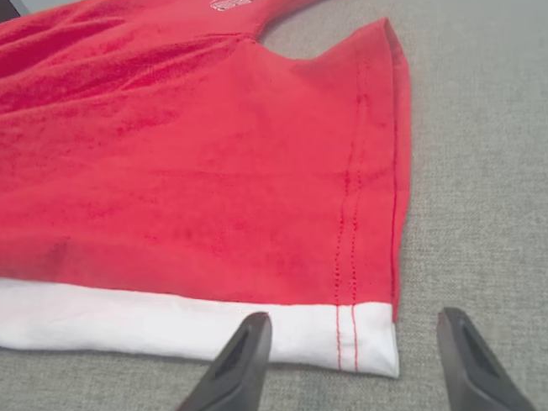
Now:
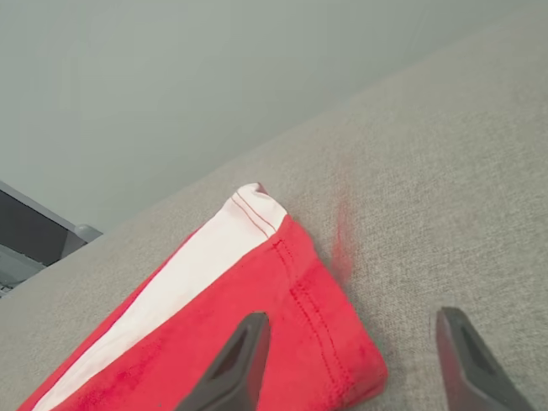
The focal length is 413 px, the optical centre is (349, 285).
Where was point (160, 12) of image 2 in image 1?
out of view
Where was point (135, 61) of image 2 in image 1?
out of view
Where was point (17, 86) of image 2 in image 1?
out of view
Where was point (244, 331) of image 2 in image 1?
on the gripper
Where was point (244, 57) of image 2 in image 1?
out of view
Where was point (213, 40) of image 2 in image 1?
out of view
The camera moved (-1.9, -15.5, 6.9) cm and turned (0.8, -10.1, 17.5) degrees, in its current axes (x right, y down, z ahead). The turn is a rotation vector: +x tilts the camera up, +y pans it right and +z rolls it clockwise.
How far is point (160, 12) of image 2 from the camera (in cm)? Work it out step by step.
In image 1: out of view, so can't triangulate
Depth ≈ 48.9 cm
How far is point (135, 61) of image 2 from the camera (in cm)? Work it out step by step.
In image 1: out of view, so can't triangulate
Depth ≈ 54.1 cm
